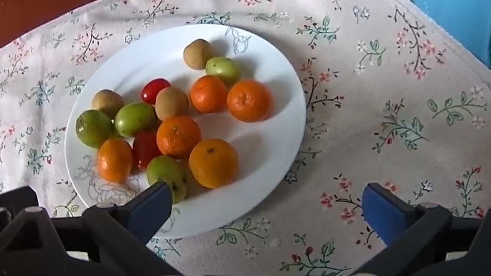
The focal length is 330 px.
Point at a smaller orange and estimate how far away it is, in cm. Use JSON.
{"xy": [250, 102], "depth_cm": 24.0}
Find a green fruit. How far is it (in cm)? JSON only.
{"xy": [93, 126], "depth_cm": 23.0}
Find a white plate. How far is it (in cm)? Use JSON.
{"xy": [267, 146], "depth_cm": 24.0}
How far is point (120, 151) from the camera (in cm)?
21.9
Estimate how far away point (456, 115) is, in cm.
20.4
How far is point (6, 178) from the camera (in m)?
0.240
